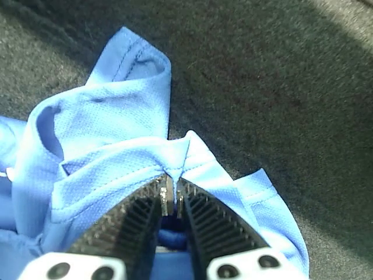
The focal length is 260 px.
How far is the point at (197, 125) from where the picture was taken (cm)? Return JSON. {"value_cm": 16}
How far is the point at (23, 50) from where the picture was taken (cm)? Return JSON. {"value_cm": 16}
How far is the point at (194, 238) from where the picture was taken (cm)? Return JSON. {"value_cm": 9}
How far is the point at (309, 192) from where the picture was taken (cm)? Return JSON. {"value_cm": 17}
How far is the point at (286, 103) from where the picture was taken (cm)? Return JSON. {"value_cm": 16}
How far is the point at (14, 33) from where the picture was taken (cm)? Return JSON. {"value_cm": 15}
